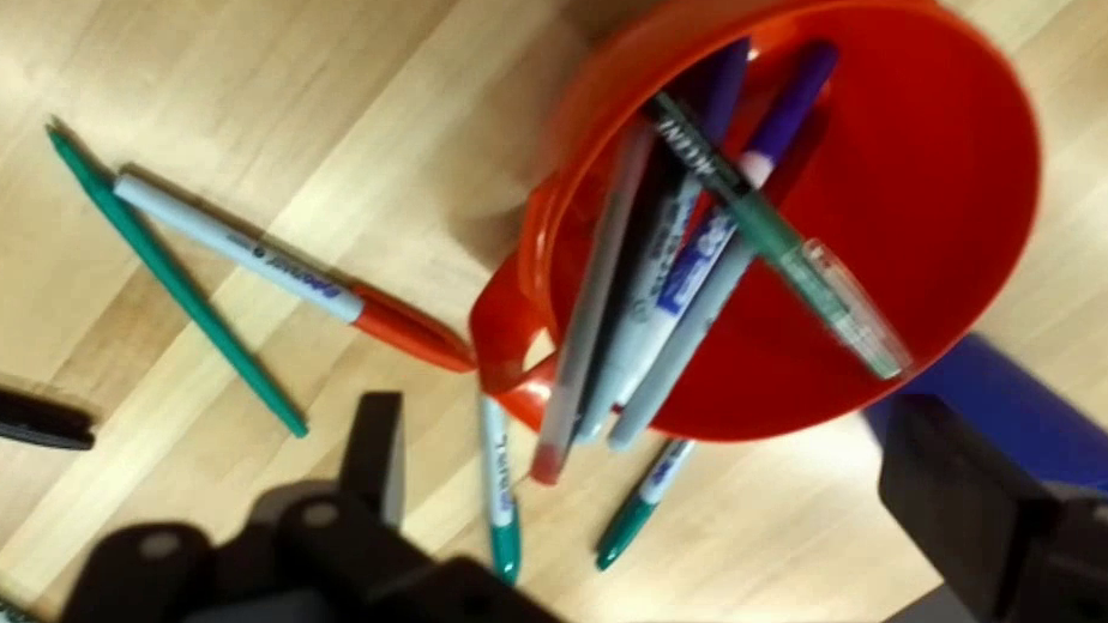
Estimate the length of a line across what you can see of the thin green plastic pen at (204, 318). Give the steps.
Physical size ≈ 14.7 cm
Edges: (49, 125), (300, 437)
Size in the image = √((300 − 49)² + (437 − 125)²) = 400 px
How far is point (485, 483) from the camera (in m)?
0.394
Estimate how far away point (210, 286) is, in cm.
31.4
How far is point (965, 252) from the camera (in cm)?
26.8
